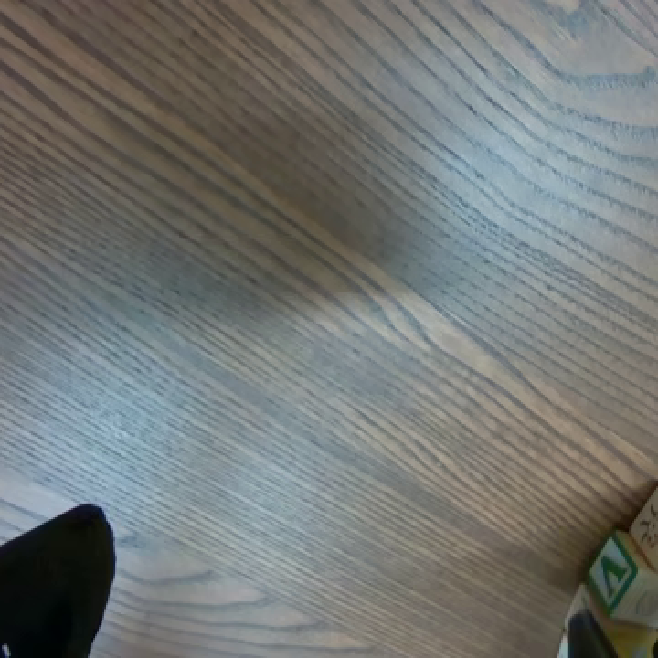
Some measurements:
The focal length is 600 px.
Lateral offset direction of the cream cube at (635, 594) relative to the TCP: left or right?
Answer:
right
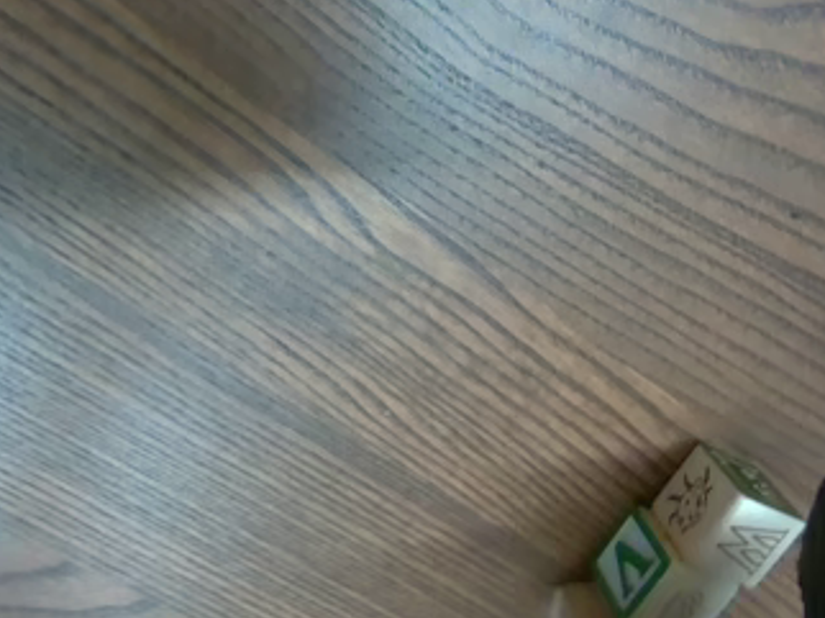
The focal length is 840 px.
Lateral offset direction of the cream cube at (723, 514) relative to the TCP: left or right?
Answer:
right
